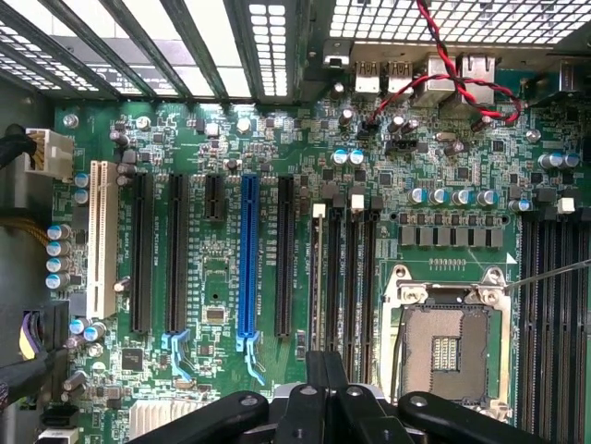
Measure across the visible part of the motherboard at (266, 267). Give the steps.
Physical size ~ 29.2 cm
Edges: (53, 270), (561, 265)
Size in pixels = sqrt((561 - 53)**2 + (270 - 265)**2) = 508 px
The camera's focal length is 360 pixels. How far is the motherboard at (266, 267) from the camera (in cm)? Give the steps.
Depth = focal length * physical size / size in pixels = 360 * 29.2 / 508 = 20.7 cm
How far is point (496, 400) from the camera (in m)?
0.211
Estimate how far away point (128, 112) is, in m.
0.210
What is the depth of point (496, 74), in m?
0.201
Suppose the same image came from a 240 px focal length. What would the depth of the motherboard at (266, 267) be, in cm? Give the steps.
Depth = focal length * physical size / size in pixels = 240 * 29.2 / 508 = 13.8 cm
